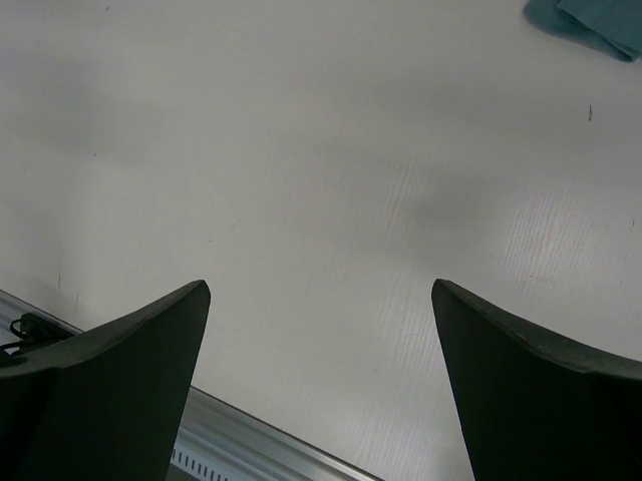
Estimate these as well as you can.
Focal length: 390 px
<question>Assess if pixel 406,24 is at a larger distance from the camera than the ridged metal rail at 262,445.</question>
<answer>no</answer>
